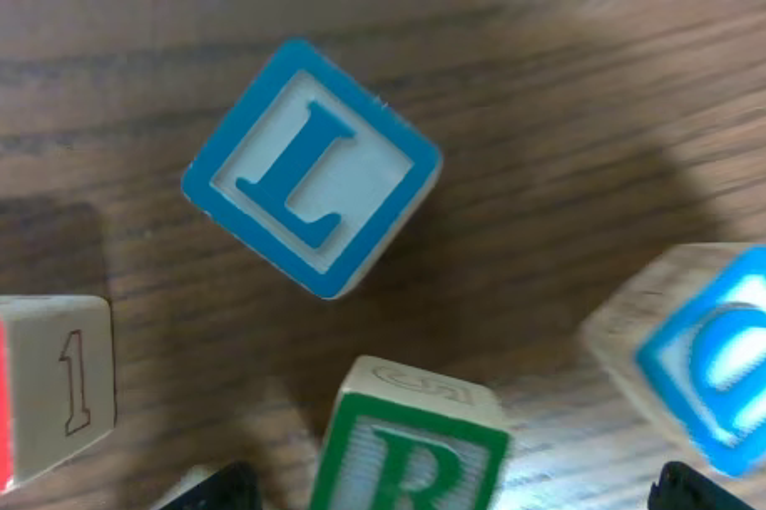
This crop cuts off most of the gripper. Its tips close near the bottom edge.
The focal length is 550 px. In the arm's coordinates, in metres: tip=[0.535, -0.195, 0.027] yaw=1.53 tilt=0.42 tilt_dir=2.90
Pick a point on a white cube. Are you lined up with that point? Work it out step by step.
White cube: at (15, 407)
Where the gripper would land: (446, 493)
Offset right in the picture: about -0.069 m
Offset up in the picture: about 0.016 m
Picture right, in the arm's axes = (cos(yaw), sin(yaw)) = (cos(1.53), sin(1.53)) = (0.041, 0.999)
Picture up, in the arm's axes = (-sin(yaw), cos(yaw)) = (-0.999, 0.041)
Move = offset right * picture right + offset up * picture up = -0.069 * (0.041, 0.999) + 0.016 * (-0.999, 0.041) = (-0.019, -0.068) m
New position = tip + move = (0.535, -0.195) + (-0.019, -0.068) = (0.516, -0.263) m
Distance to move = sqrt((-0.019)^2 + (-0.068)^2) = 0.071 m
Lined up (within 0.02 m)? 0.071 >= 0.02, so no
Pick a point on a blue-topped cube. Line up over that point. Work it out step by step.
Blue-topped cube: at (311, 173)
Where the gripper would land: (446, 493)
Offset right in the picture: about -0.021 m
Offset up in the picture: about 0.054 m
Picture right, in the arm's axes = (cos(yaw), sin(yaw)) = (cos(1.53), sin(1.53)) = (0.041, 0.999)
Picture up, in the arm's axes = (-sin(yaw), cos(yaw)) = (-0.999, 0.041)
Move = offset right * picture right + offset up * picture up = -0.021 * (0.041, 0.999) + 0.054 * (-0.999, 0.041) = (-0.055, -0.019) m
New position = tip + move = (0.535, -0.195) + (-0.055, -0.019) = (0.480, -0.214) m
Distance to move = sqrt((-0.055)^2 + (-0.019)^2) = 0.058 m
Lined up already (within 0.02 m)? 0.058 >= 0.02, so no
